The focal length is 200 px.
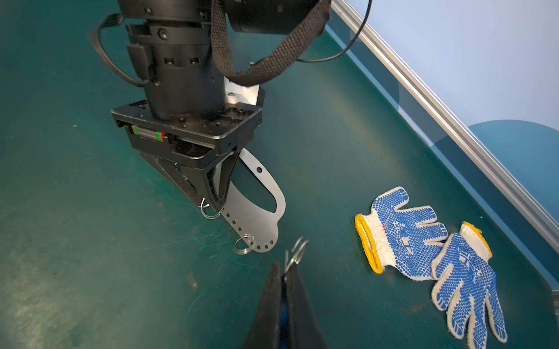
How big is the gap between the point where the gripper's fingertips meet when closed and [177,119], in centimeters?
11.3

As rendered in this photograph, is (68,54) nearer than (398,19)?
Yes

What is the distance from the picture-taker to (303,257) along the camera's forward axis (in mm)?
239

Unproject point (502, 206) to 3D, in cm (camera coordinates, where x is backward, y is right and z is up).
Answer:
(-47.0, 52.8, -10.6)

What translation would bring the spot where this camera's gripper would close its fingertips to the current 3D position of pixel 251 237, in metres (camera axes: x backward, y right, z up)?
(-0.130, -0.033, -0.033)

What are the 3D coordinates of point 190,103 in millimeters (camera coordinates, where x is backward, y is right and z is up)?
(-133, -62, 36)

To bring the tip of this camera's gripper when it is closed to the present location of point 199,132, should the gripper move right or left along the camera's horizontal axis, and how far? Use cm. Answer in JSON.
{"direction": "left", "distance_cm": 5.3}

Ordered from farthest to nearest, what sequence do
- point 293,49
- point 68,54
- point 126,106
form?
point 68,54 → point 126,106 → point 293,49

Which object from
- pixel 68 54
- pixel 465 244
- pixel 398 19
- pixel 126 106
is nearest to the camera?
pixel 126 106

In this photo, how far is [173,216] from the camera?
0.663ft

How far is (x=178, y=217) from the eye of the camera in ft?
0.667

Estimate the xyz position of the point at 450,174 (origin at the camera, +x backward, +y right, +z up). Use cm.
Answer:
(-50.1, 43.2, -3.7)

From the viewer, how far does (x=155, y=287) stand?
171 millimetres

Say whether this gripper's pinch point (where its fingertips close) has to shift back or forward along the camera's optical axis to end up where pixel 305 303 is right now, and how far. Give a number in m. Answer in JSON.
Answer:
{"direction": "back", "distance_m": 0.026}

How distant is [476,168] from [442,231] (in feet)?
0.736

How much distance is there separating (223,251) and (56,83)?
251mm

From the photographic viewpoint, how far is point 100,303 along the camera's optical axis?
15.3cm

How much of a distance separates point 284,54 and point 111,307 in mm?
217

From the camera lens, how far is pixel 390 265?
0.288 meters

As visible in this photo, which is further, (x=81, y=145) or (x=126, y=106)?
(x=81, y=145)

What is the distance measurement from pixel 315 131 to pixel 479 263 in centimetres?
38.0

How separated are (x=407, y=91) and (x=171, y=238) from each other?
23.68 inches

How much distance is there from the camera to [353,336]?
219 millimetres

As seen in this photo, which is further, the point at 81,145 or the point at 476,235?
the point at 476,235

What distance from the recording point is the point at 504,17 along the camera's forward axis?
14.78 inches

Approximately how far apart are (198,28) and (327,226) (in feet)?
0.827

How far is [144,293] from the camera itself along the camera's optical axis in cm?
16.7
